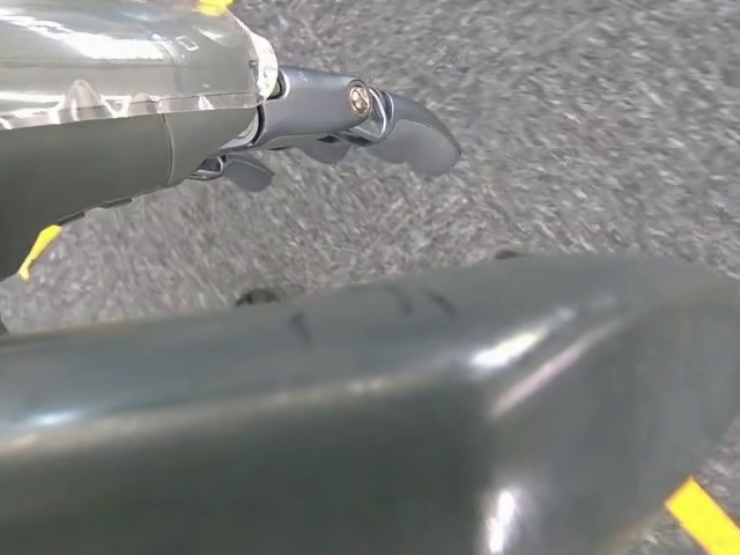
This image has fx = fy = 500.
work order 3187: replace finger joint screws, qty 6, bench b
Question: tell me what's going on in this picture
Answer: a dark, shiny robot part fills the lower half of the view, with a jointed mechanical finger sticking out from a part wrapped in clear plastic at the upper left. behind them is a speckled floor with a few strips of tape on it. nothing seems to be held.

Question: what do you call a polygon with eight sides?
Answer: a polygon with eight sides is called an octagon.

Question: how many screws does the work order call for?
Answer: 6 screws

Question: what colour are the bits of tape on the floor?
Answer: bright yellow

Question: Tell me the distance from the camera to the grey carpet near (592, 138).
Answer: around 25.0 cm

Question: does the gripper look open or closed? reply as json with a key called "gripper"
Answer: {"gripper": "open"}

